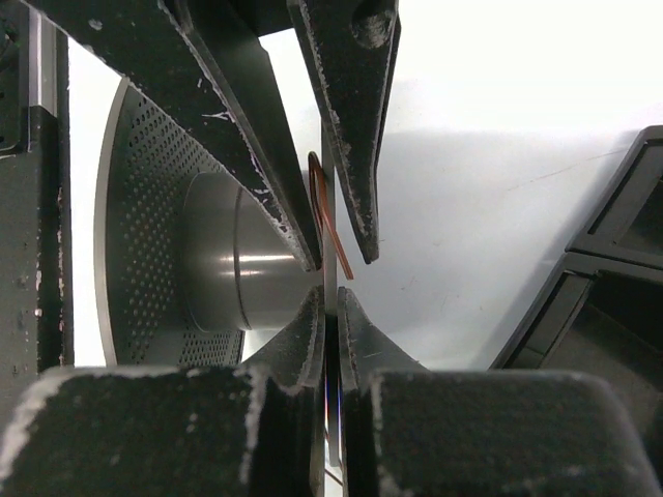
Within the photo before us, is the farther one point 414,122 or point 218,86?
point 414,122

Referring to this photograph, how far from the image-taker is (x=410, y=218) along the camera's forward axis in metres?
0.32

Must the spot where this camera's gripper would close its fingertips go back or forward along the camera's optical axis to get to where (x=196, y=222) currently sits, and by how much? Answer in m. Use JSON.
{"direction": "forward", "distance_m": 0.022}

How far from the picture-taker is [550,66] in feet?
1.15

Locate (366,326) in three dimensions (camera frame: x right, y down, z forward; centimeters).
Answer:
(0.8, 1.9, 10.3)

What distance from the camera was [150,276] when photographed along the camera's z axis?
14.2 cm

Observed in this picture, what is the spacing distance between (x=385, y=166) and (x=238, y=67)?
24.1 cm

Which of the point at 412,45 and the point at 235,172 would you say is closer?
the point at 235,172

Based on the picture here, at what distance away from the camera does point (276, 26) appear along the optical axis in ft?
0.43

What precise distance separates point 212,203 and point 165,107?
88 mm

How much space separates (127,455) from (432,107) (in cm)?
35.3

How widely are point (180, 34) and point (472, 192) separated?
11.18 inches

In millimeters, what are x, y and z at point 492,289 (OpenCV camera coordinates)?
(118, 29, 306)

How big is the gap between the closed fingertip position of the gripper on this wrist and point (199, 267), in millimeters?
59

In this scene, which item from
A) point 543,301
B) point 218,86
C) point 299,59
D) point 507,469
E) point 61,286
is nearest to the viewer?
point 507,469

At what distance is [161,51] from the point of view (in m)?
0.08

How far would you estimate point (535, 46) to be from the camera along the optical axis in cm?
35.4

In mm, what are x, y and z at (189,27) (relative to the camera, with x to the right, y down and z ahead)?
(-27, -42, 75)

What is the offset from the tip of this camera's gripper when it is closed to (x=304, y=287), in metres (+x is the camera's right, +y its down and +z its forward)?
(-0.013, -0.001, 0.028)

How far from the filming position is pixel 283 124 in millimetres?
132

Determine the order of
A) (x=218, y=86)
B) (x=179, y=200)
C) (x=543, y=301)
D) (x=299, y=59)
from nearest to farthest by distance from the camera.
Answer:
(x=218, y=86) → (x=179, y=200) → (x=543, y=301) → (x=299, y=59)

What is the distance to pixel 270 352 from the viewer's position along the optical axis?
8.8cm

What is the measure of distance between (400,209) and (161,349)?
22.0cm

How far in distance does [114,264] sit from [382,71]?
9.5 centimetres

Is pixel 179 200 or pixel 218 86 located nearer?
pixel 218 86

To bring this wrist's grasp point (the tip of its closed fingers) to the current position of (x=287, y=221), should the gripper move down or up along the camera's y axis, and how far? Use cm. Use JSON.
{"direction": "up", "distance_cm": 2.6}

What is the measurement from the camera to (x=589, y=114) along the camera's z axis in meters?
0.34
